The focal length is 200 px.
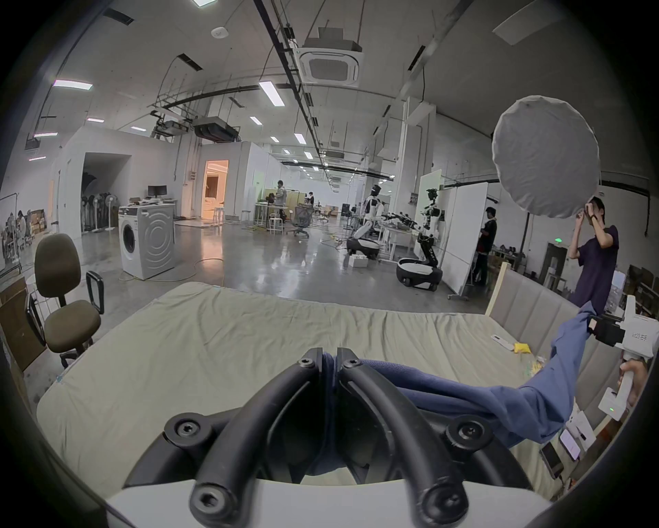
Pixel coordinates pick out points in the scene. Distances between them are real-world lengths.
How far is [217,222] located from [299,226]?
2.90 metres

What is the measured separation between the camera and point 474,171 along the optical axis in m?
6.49

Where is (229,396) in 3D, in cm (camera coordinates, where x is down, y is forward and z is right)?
(35.1, 40.1, -26.9)

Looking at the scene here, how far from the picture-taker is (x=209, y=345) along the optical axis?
561mm

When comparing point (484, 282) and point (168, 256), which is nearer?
point (168, 256)

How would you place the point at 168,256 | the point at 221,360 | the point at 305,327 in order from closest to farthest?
the point at 221,360
the point at 305,327
the point at 168,256

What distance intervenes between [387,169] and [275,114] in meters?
4.67

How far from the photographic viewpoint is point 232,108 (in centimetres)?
484.9

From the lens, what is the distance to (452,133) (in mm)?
5338

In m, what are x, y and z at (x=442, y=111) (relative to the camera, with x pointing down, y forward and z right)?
(-5.209, 4.555, 3.839)

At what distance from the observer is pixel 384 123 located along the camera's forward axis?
18.361 ft

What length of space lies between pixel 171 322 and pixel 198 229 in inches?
209.60

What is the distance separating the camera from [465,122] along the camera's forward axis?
4566mm

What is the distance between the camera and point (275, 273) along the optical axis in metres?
2.67

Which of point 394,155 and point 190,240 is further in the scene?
point 394,155

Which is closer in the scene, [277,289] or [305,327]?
[305,327]

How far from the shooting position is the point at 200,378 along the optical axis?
42.3 centimetres

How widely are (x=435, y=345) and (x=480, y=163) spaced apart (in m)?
9.30

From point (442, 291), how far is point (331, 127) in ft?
23.38

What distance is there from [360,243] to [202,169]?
6448 millimetres

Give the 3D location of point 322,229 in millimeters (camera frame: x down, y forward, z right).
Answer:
(-1207, 6542, -256)

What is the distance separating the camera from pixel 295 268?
9.884ft

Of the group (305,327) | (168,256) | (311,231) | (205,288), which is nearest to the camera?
(305,327)
